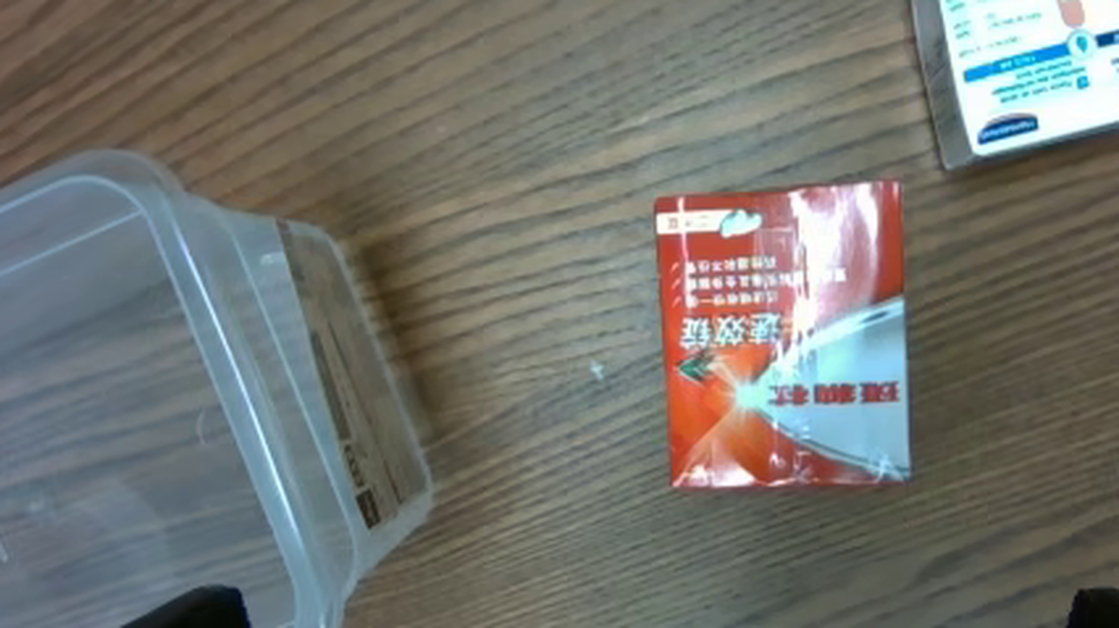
Query: What's the z-distance of the small red box from the camera in mm?
Result: around 244 mm
Query: How far should the jaws open to grab the small red box in mm?
Result: around 68 mm
Query: Next, the distance between the small red box at x=776, y=261 and the container at x=116, y=434. In mm, please.
Result: around 247 mm
